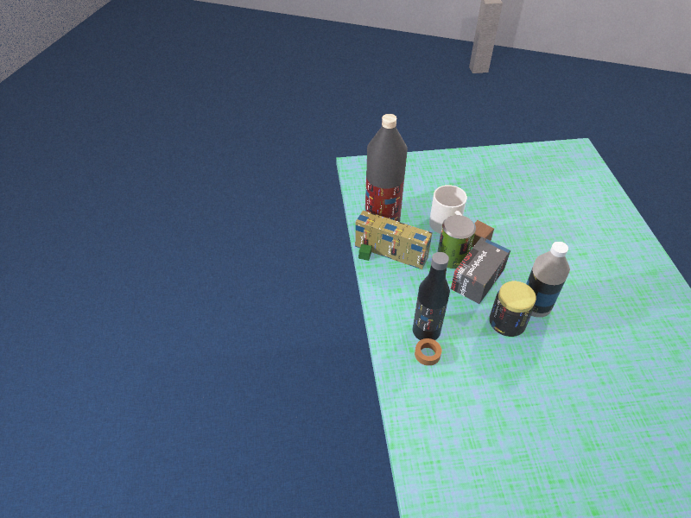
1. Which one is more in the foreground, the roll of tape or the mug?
roll of tape
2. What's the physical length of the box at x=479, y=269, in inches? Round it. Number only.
6
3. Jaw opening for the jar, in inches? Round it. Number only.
3
